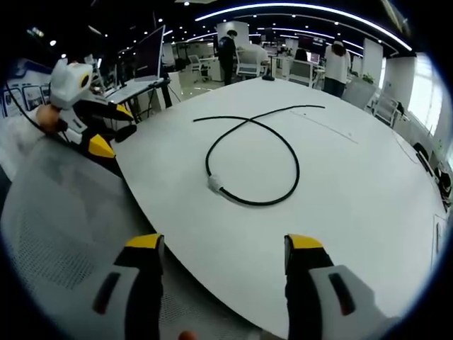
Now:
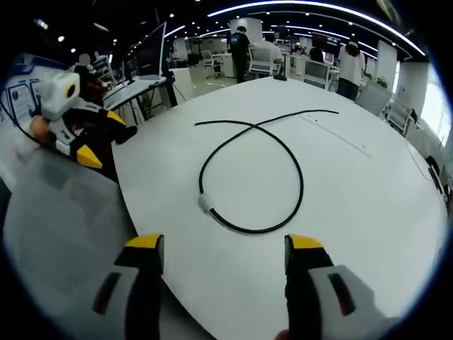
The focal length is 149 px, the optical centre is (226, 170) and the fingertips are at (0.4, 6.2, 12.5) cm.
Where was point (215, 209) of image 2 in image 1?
[224, 187]
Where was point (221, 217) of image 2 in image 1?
[230, 194]
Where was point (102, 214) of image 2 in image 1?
[105, 208]
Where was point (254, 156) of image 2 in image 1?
[252, 144]
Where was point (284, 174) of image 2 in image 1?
[280, 159]
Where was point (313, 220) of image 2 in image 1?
[309, 202]
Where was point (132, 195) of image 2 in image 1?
[139, 187]
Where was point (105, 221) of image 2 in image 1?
[109, 215]
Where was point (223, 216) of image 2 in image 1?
[231, 194]
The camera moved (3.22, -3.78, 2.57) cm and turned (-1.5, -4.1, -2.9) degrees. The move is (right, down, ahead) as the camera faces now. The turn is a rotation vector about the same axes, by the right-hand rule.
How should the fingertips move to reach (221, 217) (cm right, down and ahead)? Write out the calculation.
Match in image 1: (230, 194)
Lens distortion: small
With the camera's turn undone = (230, 194) rotated by (1.5, 4.1, 2.9) degrees = (240, 191)
Shift in y = 191 - 217 = -26 px
Pixels from centre = 191 - 170 = 21 px
Depth = (focal length * move down - pixels from centre * move ahead) / shift = (149 * (-3.78) - 21 * 2.57) / (-26) = (-563.22 - 53.97) / (-26) = -617.19 / (-26) = 23.7 cm
Right of the camera ~ -0.8 cm
Down from the camera ~ 7.7 cm
From the fingertips = (right, down, depth) - fingertips = (-0.8, 7.7, 23.7) - (0.4, 6.2, 12.5) = (-1.2, 1.5, 11.2) cm
Between the fingers? no
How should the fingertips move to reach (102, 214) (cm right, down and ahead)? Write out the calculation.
Match in image 1: (105, 208)
Lens distortion: too large to triangulate
Depth by eye ~ 20.3 cm
Right of the camera ~ -23.8 cm
Down from the camera ~ 8.5 cm
From the fingertips = (right, down, depth) - fingertips = (-23.8, 8.5, 20.3) - (0.4, 6.2, 12.5) = (-24.2, 2.3, 7.8) cm
Between the fingers? no
